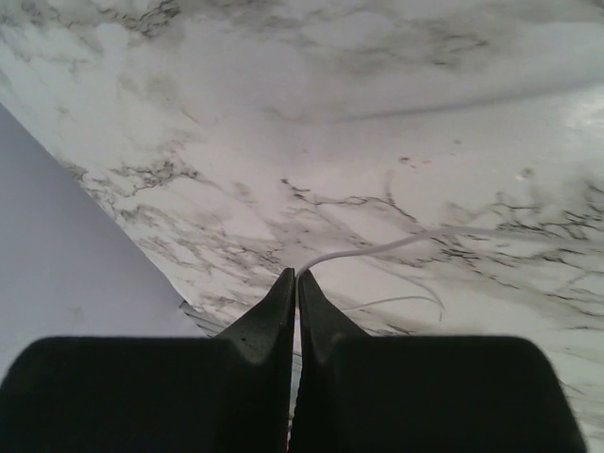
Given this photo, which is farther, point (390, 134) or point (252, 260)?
point (252, 260)

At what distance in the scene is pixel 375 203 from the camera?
0.158m

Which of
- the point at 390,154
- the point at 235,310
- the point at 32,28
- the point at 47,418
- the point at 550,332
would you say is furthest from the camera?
the point at 235,310

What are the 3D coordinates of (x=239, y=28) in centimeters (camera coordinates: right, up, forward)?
(-2.2, 6.9, 12.7)

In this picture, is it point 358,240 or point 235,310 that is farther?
point 235,310

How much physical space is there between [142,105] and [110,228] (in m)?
0.236

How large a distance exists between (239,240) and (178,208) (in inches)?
1.97

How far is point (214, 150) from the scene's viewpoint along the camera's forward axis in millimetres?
187

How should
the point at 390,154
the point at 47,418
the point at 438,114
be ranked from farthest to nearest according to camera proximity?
1. the point at 390,154
2. the point at 438,114
3. the point at 47,418

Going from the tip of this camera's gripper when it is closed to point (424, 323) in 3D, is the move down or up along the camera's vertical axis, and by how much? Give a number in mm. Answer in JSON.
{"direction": "down", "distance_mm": 37}

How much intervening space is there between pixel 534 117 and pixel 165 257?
12.99 inches

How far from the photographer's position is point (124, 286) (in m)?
0.417

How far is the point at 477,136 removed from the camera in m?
0.113

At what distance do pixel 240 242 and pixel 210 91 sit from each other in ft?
0.384

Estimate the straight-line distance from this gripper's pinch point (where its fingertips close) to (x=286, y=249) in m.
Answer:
0.077

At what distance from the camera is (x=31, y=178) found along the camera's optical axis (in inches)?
12.66

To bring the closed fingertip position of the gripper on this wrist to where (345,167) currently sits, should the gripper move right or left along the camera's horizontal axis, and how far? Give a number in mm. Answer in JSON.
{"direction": "right", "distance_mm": 24}

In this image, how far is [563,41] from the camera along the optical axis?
0.281 feet

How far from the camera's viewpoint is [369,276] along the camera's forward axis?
203mm

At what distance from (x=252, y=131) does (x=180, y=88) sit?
0.126 ft

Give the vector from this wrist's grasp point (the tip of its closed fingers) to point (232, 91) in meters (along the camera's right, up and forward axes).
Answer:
(-0.022, 0.074, 0.001)

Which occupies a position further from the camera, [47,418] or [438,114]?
[438,114]

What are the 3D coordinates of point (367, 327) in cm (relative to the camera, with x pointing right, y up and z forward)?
(4.5, -6.8, 25.2)

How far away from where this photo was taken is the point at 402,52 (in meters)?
0.106

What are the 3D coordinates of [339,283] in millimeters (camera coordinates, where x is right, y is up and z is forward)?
(23, -34, 225)

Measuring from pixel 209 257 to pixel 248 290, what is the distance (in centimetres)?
4.4

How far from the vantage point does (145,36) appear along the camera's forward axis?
151mm
